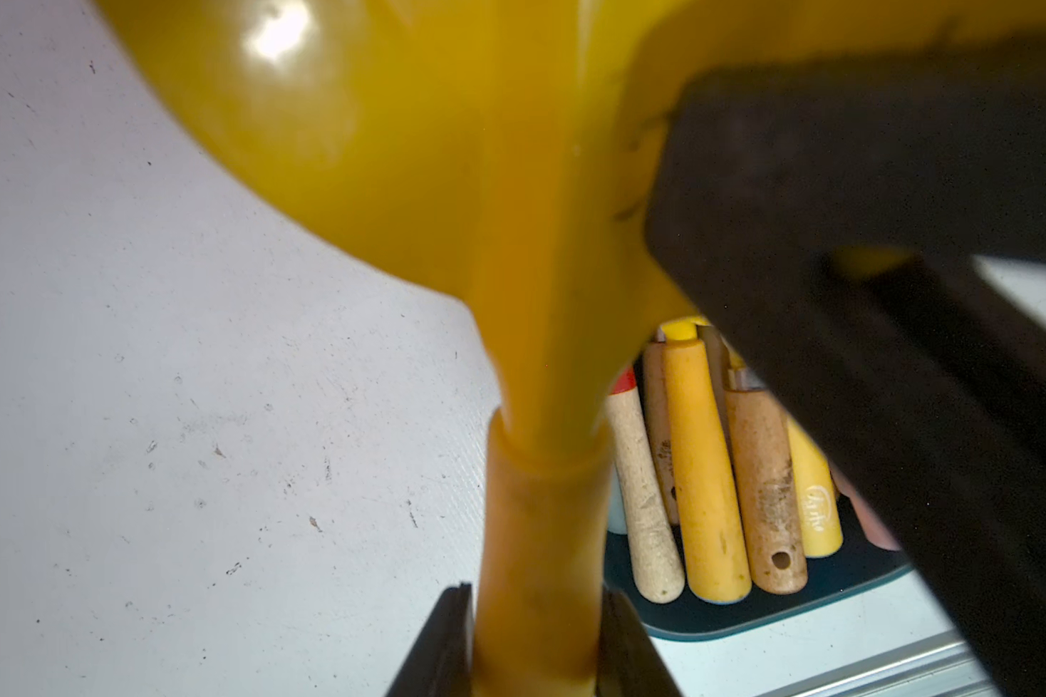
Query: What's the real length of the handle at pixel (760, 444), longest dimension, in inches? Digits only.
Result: 3.1
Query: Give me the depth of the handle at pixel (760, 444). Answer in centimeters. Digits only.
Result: 18.7
